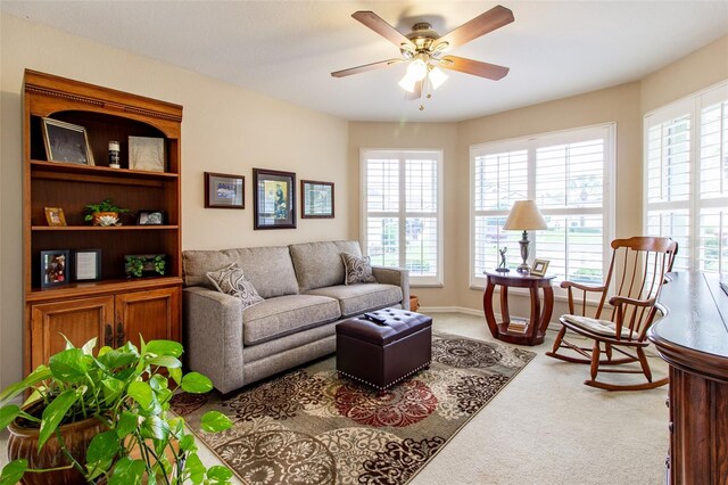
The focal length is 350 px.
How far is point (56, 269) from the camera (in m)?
2.379
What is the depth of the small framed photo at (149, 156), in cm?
280.7
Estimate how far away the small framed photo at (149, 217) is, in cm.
288.9
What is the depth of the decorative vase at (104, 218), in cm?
260.2
